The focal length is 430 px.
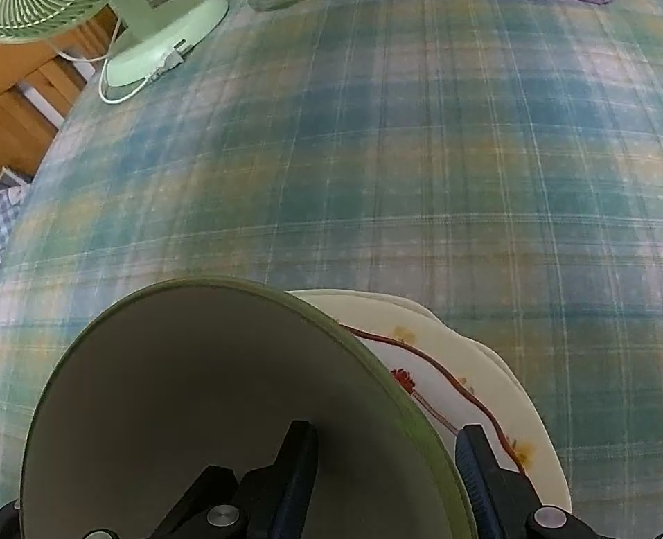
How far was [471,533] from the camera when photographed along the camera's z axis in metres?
0.06

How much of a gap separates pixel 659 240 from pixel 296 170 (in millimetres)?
230

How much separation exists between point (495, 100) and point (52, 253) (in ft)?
1.24

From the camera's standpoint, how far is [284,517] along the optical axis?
0.242ft

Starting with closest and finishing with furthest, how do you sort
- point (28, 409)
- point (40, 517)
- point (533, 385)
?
point (40, 517) < point (533, 385) < point (28, 409)

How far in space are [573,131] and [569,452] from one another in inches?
7.85

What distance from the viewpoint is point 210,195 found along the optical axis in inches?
11.39

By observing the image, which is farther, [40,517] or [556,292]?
[556,292]

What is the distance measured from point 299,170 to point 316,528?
0.22m

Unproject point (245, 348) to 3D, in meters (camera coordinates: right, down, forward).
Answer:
(-0.022, 0.020, 0.107)

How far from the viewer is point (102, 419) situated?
111 mm

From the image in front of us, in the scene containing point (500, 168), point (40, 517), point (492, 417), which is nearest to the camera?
point (40, 517)

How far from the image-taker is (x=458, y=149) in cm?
25.1

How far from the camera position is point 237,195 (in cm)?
28.2

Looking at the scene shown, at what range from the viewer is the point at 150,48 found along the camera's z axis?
1.328 ft

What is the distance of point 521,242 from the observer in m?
0.21

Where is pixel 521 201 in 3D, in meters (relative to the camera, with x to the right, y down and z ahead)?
(0.106, -0.041, 0.225)

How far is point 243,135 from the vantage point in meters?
0.31

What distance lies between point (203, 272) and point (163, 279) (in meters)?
0.03

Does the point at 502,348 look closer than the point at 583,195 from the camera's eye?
Yes

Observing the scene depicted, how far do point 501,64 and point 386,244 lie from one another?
179 millimetres

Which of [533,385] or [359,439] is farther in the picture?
[533,385]

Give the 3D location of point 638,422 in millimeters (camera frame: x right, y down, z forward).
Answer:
(146, 70, 156)
